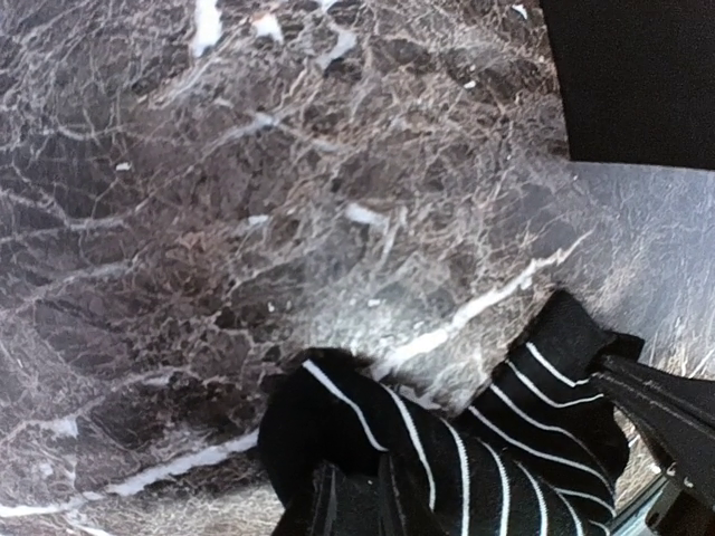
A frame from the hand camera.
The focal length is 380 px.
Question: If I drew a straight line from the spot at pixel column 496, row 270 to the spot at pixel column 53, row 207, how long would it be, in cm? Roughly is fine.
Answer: 11 centimeters

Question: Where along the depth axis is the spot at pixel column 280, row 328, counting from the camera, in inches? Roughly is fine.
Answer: 3 inches

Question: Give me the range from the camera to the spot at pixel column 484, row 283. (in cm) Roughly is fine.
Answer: 10 centimeters

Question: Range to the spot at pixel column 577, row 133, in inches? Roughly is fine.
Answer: 4 inches

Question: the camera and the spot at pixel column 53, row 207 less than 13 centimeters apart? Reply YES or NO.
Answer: YES

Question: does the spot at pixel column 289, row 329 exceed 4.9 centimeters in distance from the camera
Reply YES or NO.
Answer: YES

